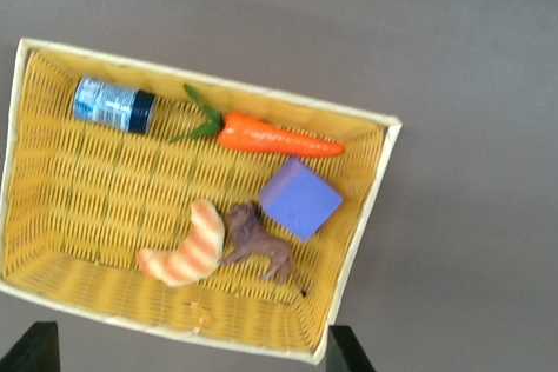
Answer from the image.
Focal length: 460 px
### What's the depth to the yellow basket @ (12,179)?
47.8 cm.

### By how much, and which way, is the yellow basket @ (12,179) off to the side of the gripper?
Left: 21.3 cm.

